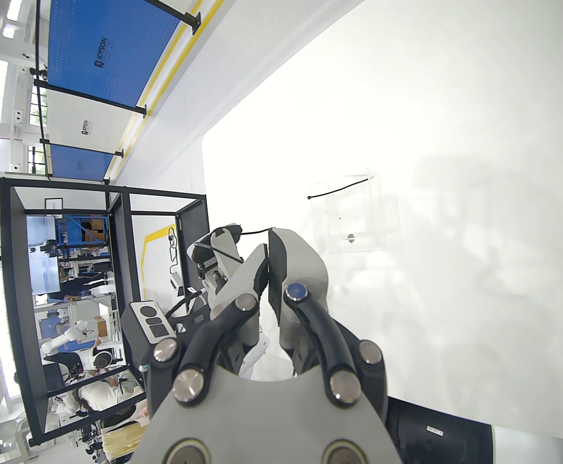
Prompt: What depth would a depth sensor at the camera report for the surface at x=352, y=224?
Response: Around 33.4 cm

Prompt: How far apart, point to point, are the surface at x=303, y=180 and the surface at x=396, y=157?
Response: Around 15.9 cm

Prompt: From the surface at x=227, y=202, how far is the surface at x=352, y=224?
Response: Around 33.9 cm

Prompt: Calculate the distance from the surface at x=381, y=228 to the surface at x=98, y=81.
Response: Around 321.4 cm

Prompt: How far is the surface at x=98, y=81 from me, looking through this camera?
Response: Around 215.0 cm

Prompt: Is the distance from the camera to the surface at x=303, y=180 smaller than the distance from the camera to the surface at x=106, y=36? Reply YES or NO.
Response: YES

Prompt: how far away is the surface at x=381, y=228 from the camera in this shot
Response: Around 30.4 cm

Prompt: Which is the more faraway one, the surface at x=396, y=157 or the surface at x=227, y=202?
Response: The surface at x=227, y=202

